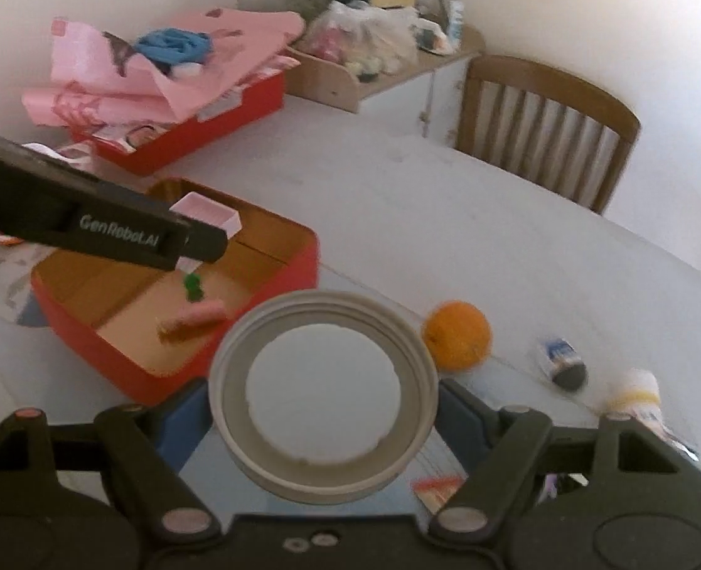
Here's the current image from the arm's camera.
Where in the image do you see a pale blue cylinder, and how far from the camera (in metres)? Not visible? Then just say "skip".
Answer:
skip
